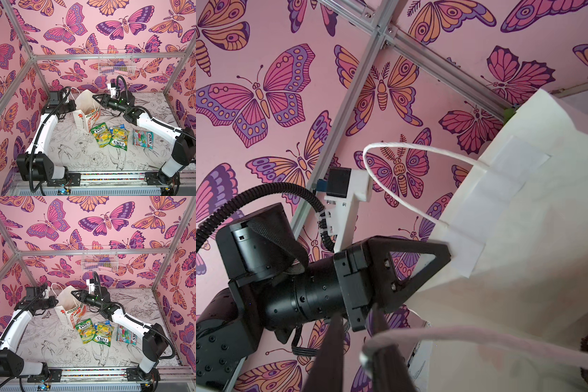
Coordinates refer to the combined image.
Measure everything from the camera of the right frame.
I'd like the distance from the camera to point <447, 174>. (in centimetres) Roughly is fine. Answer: 68
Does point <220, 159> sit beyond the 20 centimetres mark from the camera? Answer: Yes.
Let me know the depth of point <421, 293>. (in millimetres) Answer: 262
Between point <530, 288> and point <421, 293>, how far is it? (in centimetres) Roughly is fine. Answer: 11
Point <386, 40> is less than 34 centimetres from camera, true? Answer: No.
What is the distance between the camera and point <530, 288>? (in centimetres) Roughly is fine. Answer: 28
